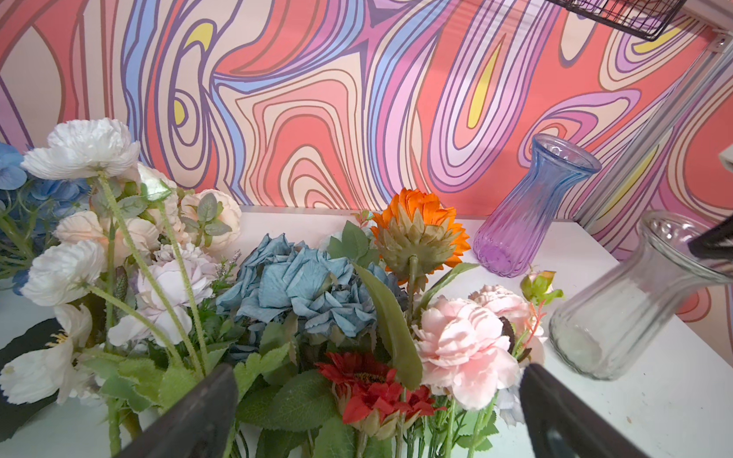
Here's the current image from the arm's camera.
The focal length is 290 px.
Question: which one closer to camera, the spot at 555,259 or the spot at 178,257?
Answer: the spot at 178,257

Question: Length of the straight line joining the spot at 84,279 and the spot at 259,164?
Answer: 11.9 inches

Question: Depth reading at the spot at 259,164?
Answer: 19.5 inches

